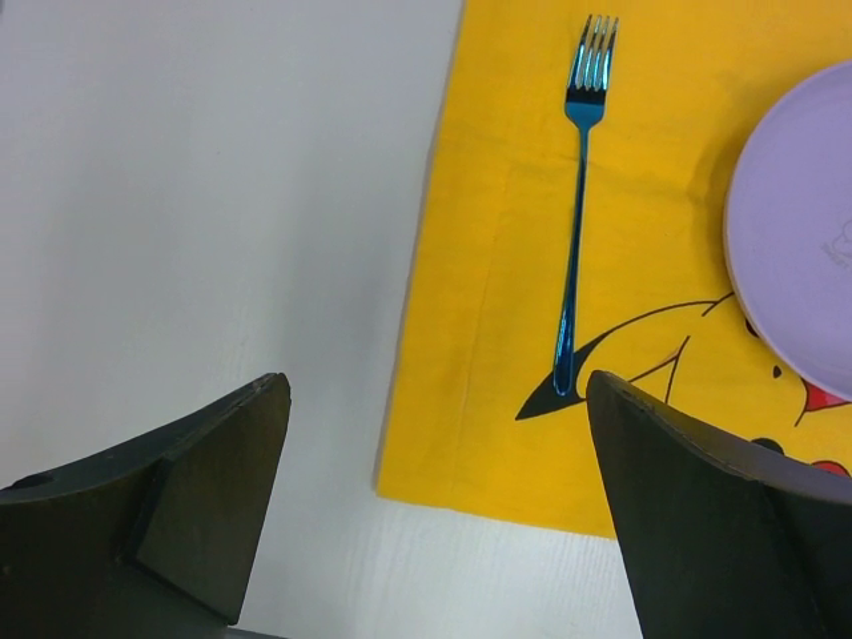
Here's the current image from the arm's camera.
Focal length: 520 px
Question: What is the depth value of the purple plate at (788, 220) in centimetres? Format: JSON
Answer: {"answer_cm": 30.5}

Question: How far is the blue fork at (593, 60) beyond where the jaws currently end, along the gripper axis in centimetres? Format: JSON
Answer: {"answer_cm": 23.4}

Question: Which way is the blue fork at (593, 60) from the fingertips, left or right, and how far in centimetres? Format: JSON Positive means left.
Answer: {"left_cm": -9.1}

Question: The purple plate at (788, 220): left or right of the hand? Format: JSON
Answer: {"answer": "right"}

